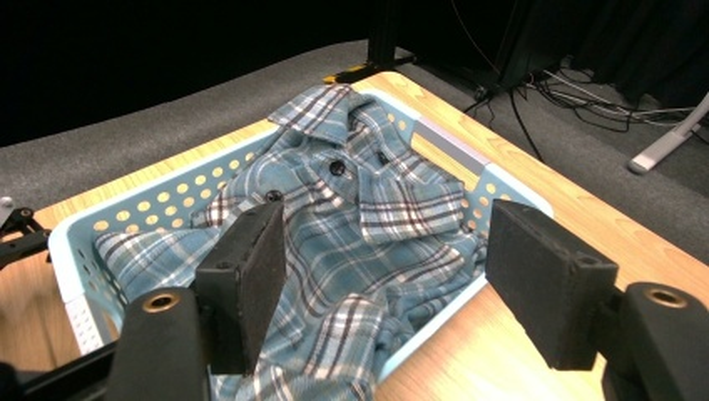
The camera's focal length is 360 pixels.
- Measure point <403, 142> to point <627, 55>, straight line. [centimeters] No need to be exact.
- 197 cm
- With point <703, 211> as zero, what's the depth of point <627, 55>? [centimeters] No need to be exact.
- 43 cm
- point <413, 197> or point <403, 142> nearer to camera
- Point <413, 197>
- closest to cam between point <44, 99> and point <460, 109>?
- Point <44, 99>
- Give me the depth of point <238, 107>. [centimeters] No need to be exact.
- 146 cm
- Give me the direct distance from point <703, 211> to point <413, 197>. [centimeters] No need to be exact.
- 157 cm
